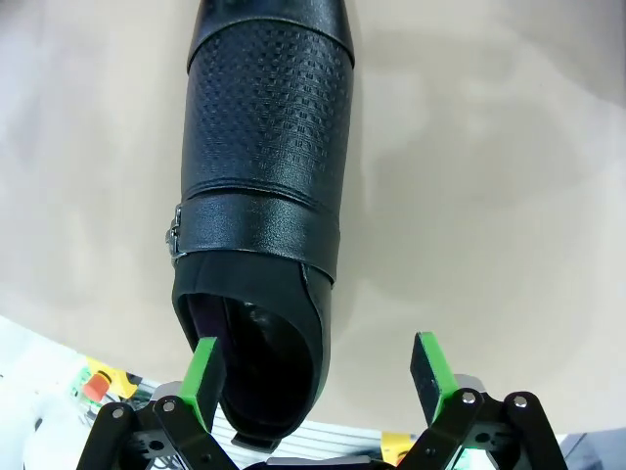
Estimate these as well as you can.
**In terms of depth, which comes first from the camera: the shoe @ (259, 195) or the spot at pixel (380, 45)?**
the shoe @ (259, 195)

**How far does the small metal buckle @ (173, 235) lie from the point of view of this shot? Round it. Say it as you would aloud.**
fourteen centimetres

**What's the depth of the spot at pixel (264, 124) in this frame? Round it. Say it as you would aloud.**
thirteen centimetres

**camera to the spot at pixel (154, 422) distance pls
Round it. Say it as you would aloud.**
nine centimetres

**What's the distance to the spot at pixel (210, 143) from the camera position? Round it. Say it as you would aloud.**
thirteen centimetres

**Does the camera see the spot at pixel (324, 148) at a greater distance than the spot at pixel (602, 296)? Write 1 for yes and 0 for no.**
0

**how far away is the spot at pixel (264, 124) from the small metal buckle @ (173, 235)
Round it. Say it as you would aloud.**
six centimetres

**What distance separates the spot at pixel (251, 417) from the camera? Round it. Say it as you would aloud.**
sixteen centimetres

